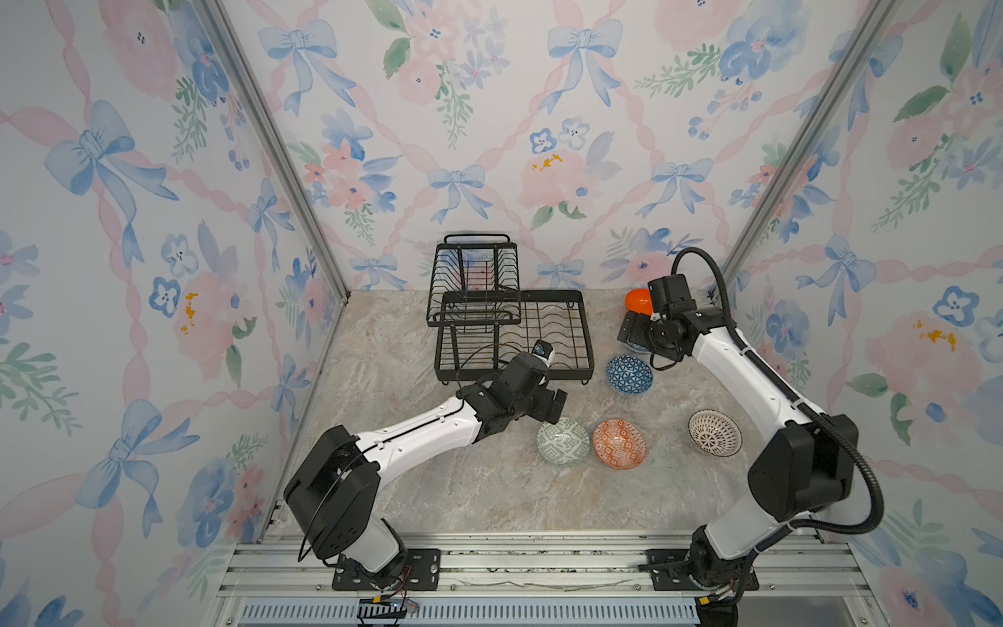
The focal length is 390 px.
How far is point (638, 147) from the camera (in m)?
0.914
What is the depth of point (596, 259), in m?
1.166
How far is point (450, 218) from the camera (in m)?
1.061
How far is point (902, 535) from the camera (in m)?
0.672
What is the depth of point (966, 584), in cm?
58.1
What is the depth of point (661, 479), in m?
0.873
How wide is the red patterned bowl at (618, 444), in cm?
12.1
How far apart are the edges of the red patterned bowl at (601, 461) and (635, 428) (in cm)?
10.8
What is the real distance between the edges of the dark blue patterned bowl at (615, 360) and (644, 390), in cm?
10.4
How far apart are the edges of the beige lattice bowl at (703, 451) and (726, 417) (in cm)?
9.6
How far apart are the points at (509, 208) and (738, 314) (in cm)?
74.5
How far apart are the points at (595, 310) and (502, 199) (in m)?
0.429
